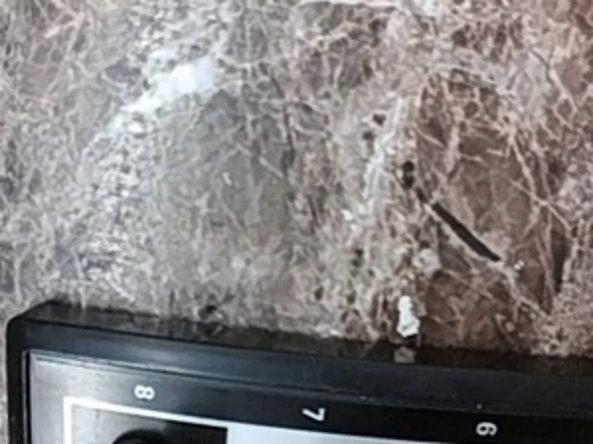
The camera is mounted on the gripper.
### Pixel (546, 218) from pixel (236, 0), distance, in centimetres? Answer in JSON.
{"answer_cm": 7.5}

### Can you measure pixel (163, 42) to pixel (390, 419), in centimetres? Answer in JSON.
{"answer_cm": 8.6}

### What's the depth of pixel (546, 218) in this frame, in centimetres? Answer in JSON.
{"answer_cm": 12.8}

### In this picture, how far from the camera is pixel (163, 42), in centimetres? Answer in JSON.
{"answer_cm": 13.3}

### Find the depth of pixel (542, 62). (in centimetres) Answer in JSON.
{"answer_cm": 12.6}

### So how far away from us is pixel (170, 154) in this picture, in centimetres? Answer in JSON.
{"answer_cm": 13.5}

